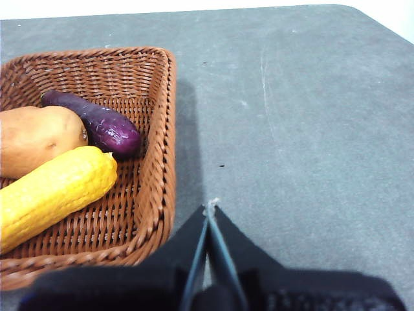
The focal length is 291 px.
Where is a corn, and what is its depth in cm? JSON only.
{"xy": [52, 195], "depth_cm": 20.4}
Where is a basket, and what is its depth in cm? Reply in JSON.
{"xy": [154, 129], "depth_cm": 25.6}
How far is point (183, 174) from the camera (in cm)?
28.8
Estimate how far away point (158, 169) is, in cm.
20.1
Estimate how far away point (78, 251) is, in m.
0.215
